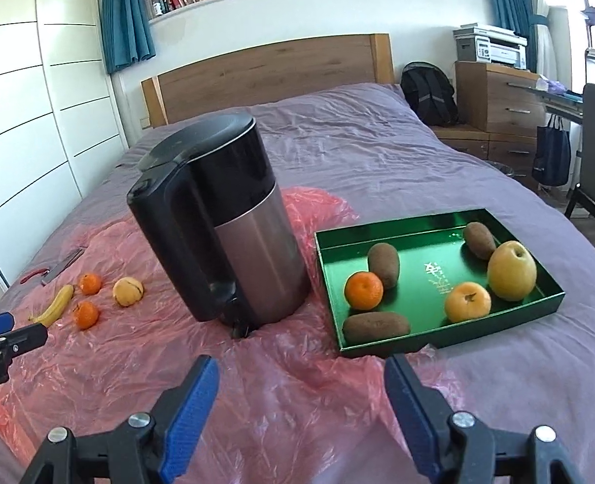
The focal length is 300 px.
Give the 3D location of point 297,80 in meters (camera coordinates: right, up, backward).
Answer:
(-0.005, 0.979, -1.643)

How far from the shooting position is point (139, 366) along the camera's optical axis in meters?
0.310

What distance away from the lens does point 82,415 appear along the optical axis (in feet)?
0.830

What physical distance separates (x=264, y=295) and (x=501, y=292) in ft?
0.949

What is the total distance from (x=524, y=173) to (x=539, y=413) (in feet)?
6.185

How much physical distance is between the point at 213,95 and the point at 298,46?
1.972 ft

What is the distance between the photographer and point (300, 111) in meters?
1.353

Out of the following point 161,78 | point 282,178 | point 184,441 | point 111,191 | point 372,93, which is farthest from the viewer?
point 161,78

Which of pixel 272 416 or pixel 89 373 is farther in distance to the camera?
pixel 89 373

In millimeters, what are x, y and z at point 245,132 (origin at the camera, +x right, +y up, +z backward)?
(-48, 102, -266)

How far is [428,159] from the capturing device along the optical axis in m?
0.775

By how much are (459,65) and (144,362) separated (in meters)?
2.138

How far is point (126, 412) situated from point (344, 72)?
1874 mm

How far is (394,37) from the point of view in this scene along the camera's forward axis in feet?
4.948

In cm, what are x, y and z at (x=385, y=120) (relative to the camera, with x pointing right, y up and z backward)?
(39.3, 56.1, -126.0)

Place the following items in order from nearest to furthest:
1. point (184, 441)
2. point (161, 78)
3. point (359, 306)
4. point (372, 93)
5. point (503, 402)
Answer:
point (184, 441), point (503, 402), point (359, 306), point (372, 93), point (161, 78)

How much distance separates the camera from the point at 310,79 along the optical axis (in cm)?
163.9

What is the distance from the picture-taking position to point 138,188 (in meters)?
0.202

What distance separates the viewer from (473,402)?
0.206 meters

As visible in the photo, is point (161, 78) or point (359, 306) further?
point (161, 78)

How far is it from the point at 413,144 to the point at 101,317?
932mm

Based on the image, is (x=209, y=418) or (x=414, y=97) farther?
(x=414, y=97)

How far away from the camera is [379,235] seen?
459 mm
